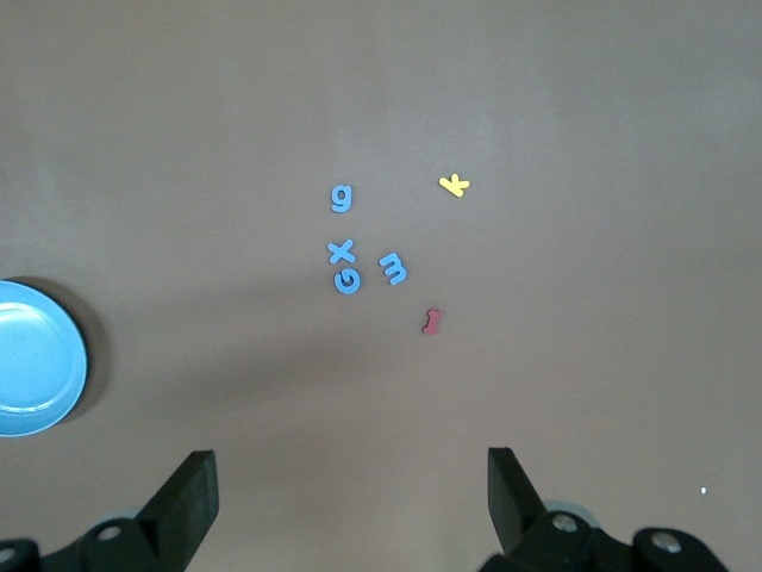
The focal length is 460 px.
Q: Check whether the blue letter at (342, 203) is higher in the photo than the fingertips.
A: Yes.
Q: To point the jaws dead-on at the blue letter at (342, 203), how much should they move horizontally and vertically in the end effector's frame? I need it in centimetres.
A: 3.6 cm left; 11.6 cm up.
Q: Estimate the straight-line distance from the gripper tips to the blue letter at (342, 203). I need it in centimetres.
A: 43.5 cm.
